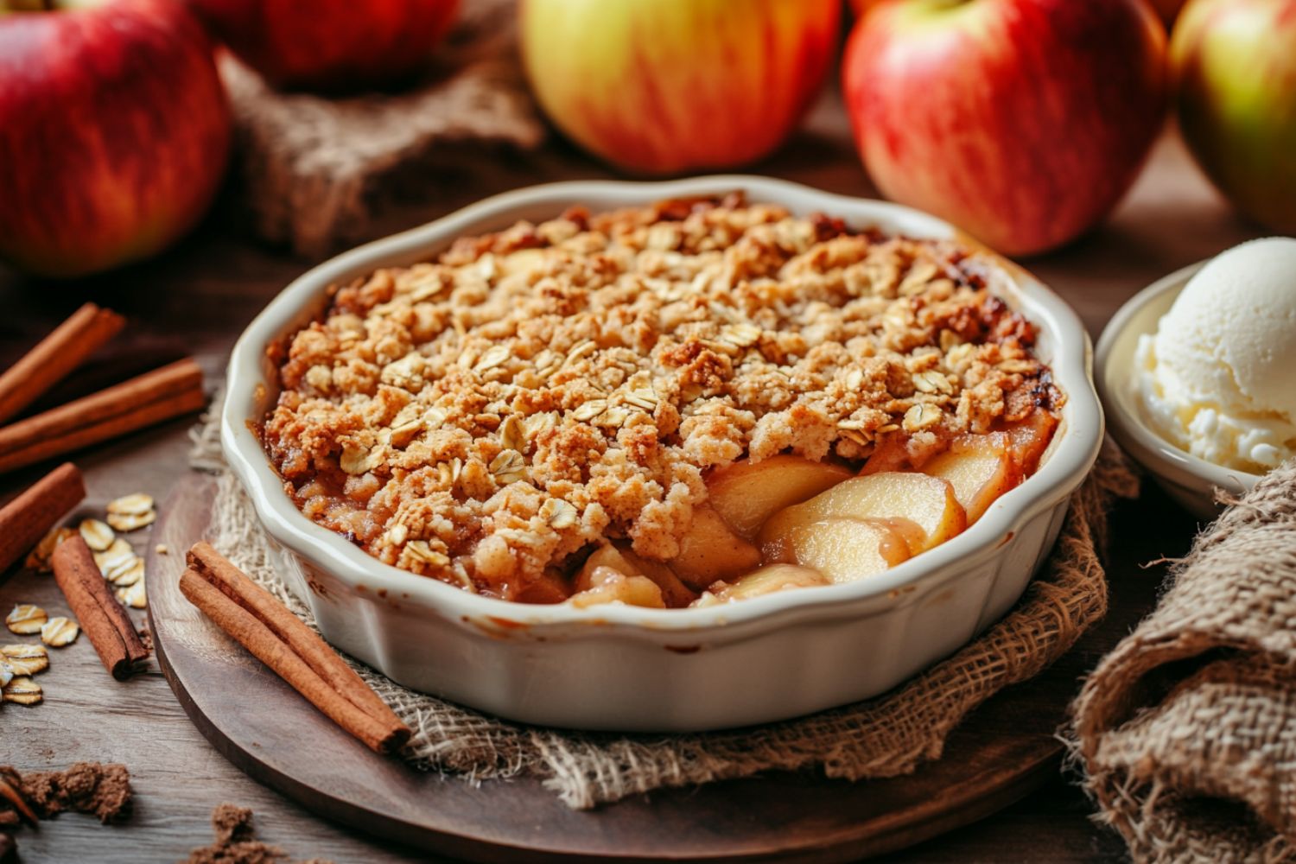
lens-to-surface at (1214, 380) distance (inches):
19.7
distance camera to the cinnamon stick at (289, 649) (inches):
18.4
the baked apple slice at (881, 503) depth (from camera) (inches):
18.4
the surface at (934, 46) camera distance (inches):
24.0
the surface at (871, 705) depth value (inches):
17.9
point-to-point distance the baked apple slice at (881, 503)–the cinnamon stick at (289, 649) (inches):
5.9
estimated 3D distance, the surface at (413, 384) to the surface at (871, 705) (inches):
5.8
